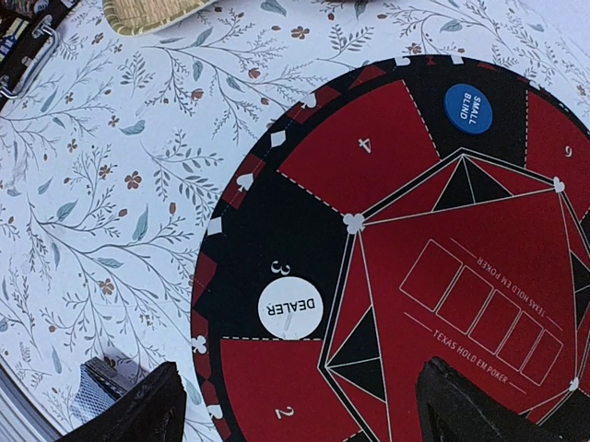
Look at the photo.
Starting from the current fingertip position, how should the arm move in the gripper frame to reach the floral cloth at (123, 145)? Answer: Left: 156 mm; up: 42 mm; forward: 193 mm
How far is the woven tray at (132, 17) from the end of the gripper fingers? Answer: Approximately 345 mm
